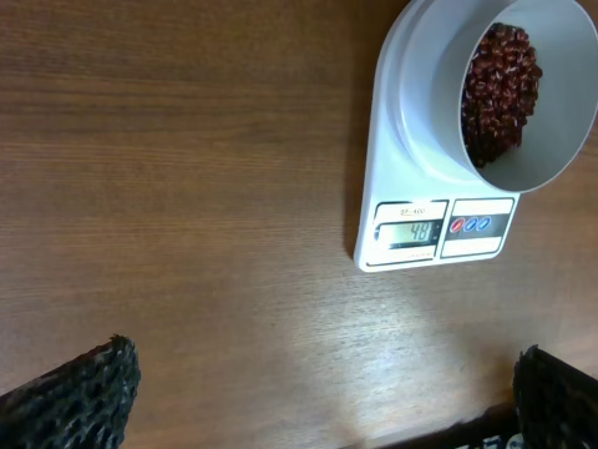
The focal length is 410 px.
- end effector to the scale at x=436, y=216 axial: 23.0 centimeters.
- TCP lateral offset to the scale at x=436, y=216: Right: 8.5 centimeters.
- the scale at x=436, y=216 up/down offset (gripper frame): Down: 6.7 centimeters.
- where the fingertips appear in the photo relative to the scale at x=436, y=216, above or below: Below.
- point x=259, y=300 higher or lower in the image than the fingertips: Higher.
